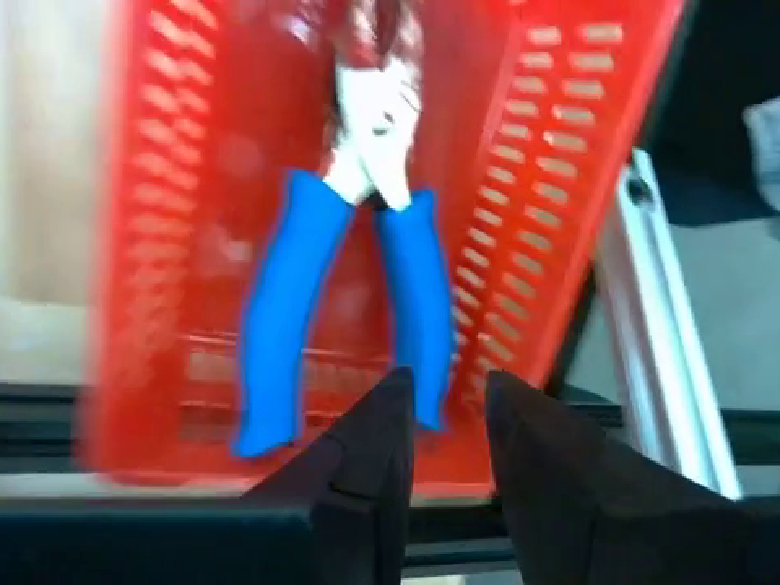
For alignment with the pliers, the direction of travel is left.
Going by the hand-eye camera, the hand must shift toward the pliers up.
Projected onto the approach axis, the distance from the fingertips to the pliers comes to 6.3 cm.
